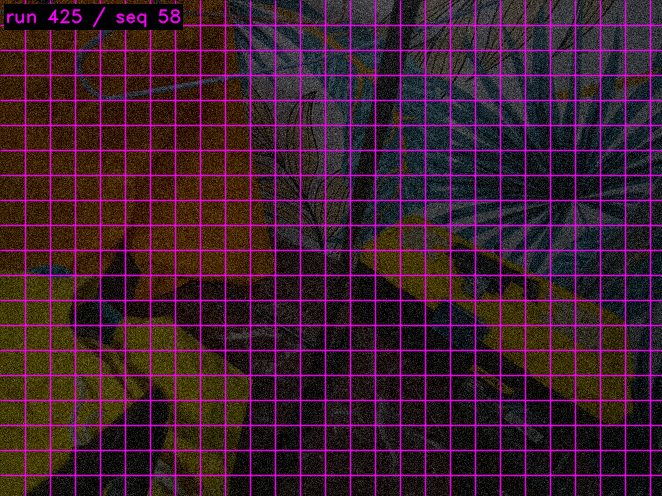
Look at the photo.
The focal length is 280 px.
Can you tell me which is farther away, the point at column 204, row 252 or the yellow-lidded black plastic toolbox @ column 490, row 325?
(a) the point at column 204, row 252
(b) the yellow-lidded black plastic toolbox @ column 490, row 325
(a) the point at column 204, row 252
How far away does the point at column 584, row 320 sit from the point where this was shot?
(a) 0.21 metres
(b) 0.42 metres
(b) 0.42 metres
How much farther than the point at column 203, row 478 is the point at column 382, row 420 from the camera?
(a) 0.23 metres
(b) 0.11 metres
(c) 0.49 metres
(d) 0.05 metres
(a) 0.23 metres
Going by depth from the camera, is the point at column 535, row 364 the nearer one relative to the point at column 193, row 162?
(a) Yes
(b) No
(a) Yes
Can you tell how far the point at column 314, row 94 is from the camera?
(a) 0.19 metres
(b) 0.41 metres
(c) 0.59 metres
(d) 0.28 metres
(c) 0.59 metres
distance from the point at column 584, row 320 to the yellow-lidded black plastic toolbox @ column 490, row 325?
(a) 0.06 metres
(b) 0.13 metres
(b) 0.13 metres
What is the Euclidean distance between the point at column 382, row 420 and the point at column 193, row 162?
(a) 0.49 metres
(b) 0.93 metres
(a) 0.49 metres
